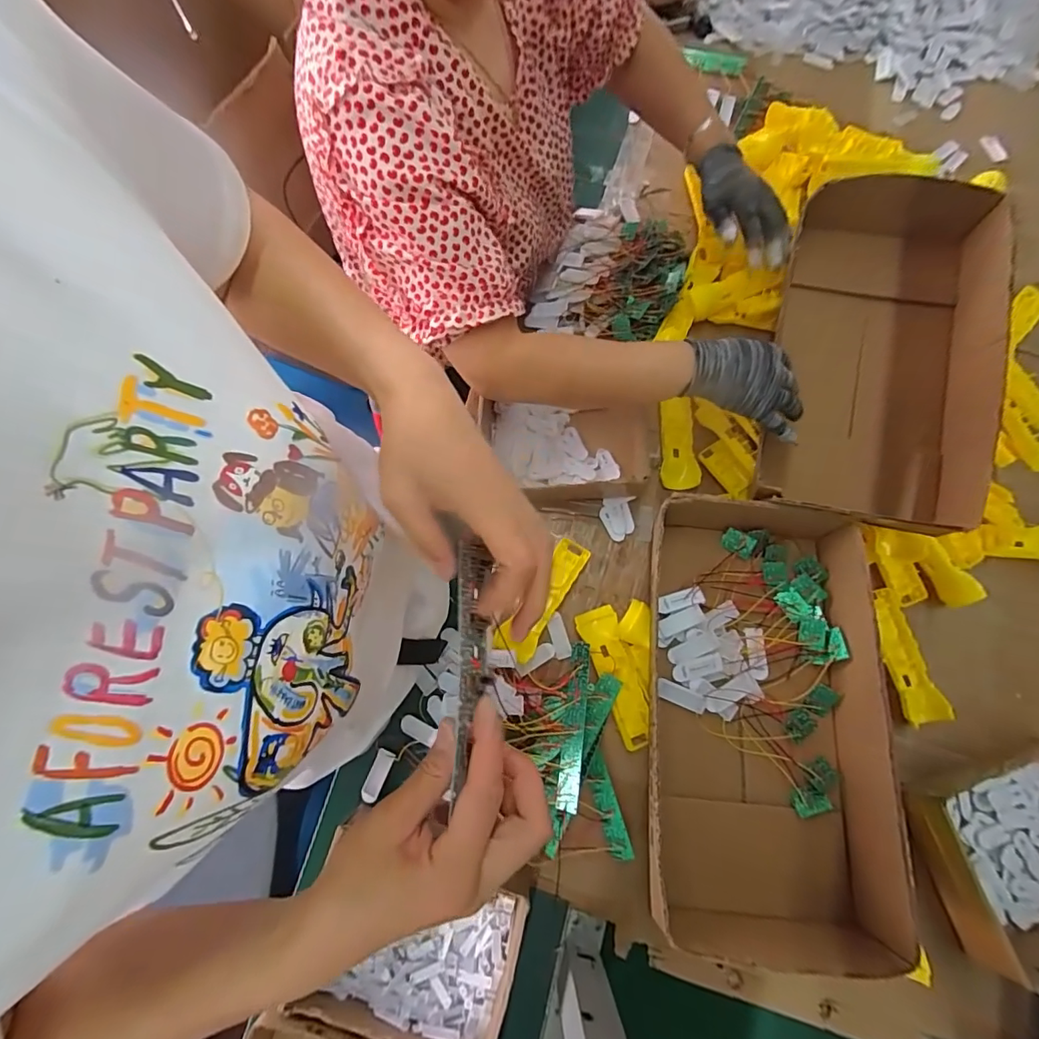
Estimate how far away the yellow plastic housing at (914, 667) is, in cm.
60.8
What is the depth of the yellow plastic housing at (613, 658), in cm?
59.7
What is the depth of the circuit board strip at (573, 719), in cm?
55.0
